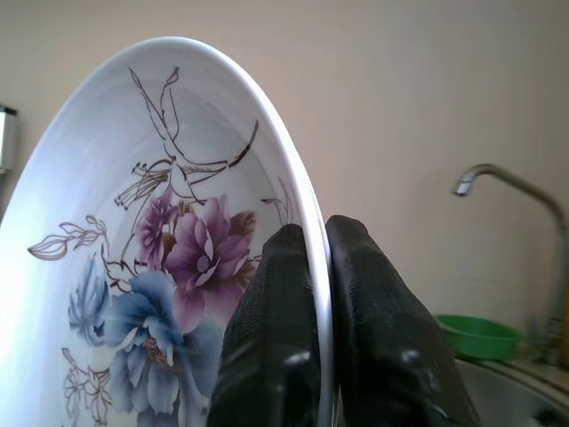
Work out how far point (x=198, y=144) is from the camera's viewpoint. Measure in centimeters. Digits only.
14.1
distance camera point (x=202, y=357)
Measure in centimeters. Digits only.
12.2
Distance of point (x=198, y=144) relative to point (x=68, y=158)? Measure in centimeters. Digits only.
8.5
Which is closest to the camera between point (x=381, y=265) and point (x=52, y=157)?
point (x=381, y=265)
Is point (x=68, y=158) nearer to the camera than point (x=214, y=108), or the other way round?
point (x=214, y=108)
